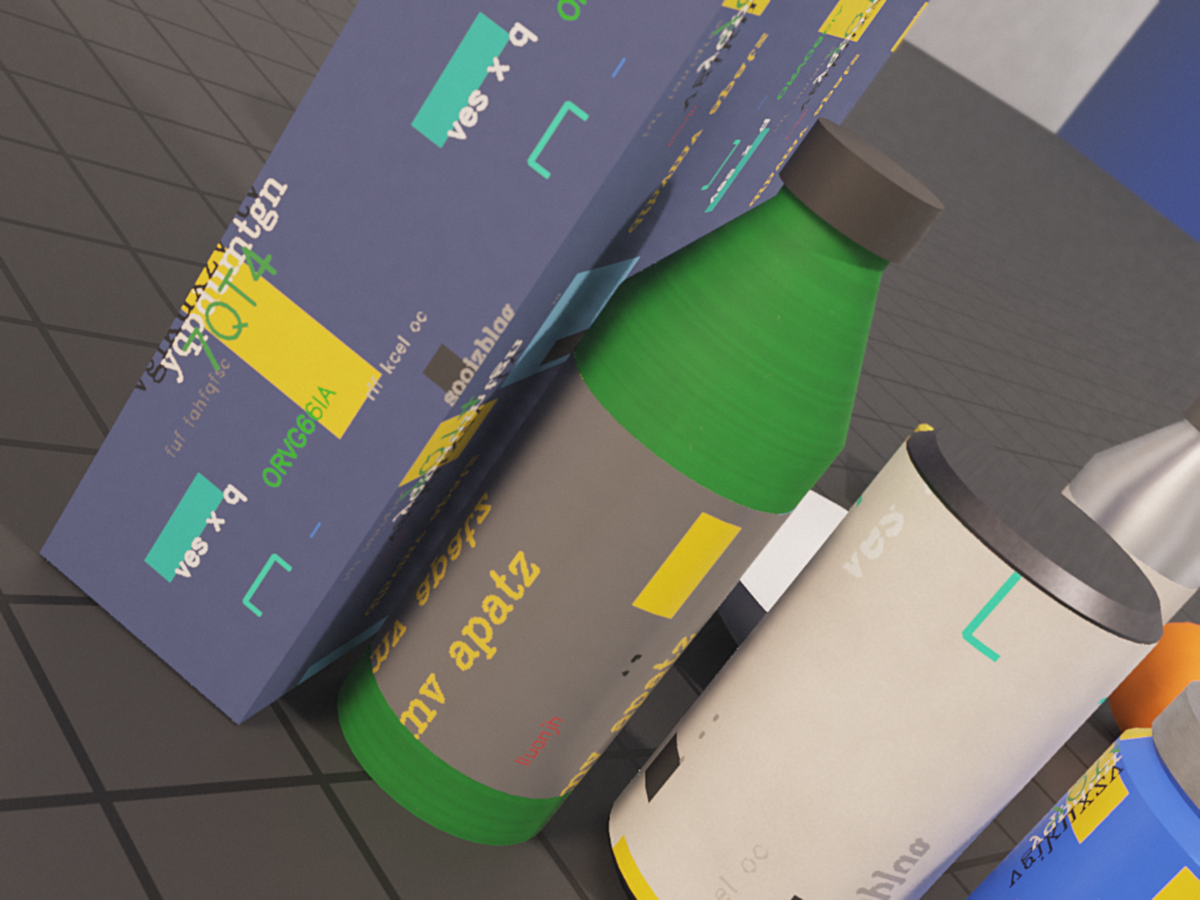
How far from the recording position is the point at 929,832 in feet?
1.083

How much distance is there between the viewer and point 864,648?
322mm

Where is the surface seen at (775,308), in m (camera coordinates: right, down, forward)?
(0.033, -0.027, 0.300)

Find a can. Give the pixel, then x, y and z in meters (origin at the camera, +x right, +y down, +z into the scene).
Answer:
[891, 690], at (0.058, 0.048, 0.319)

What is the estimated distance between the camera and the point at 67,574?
33.3cm

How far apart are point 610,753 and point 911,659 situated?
11.2 cm

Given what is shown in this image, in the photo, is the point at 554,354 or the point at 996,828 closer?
the point at 554,354

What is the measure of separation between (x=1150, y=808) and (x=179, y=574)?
20.2cm

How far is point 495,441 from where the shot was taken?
352 mm

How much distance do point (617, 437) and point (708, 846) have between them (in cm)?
9.6

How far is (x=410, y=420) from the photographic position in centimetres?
30.0

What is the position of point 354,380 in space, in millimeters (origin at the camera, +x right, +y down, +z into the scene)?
(-47, -13, 303)

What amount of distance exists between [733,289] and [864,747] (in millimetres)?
97

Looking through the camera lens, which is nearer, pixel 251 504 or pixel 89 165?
pixel 251 504

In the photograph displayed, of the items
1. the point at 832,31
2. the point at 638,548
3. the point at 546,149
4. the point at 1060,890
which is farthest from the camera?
the point at 832,31

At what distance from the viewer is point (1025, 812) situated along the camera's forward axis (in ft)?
1.739

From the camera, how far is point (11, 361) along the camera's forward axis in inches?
15.33

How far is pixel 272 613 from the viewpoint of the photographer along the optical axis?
31.9cm
